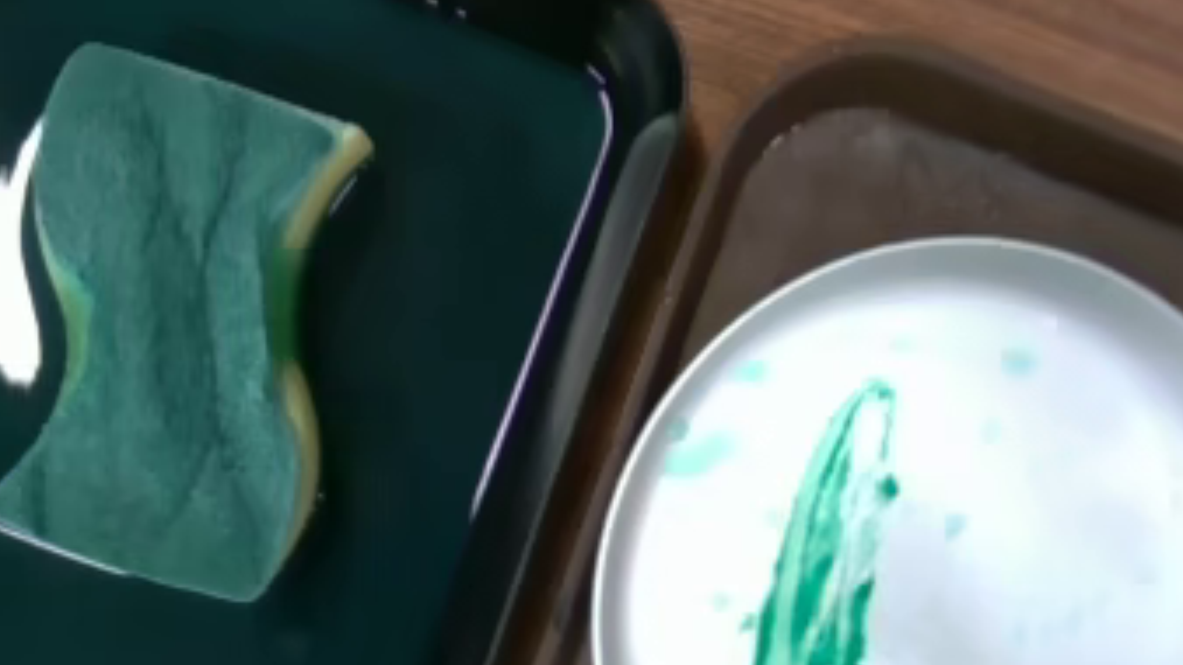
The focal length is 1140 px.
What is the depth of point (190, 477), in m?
0.252
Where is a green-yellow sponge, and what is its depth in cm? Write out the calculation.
Position in the image: (187, 180)
Edges: (135, 573), (213, 82)
Size in the image = √((213 − 135)² + (573 − 82)²) = 497 px
Actual size ≈ 10.9 cm
Distance = focal length × actual size ÷ size in the image = 1140 × 10.9 ÷ 497 = 25.0 cm
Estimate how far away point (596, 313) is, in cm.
26.8
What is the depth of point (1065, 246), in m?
0.298
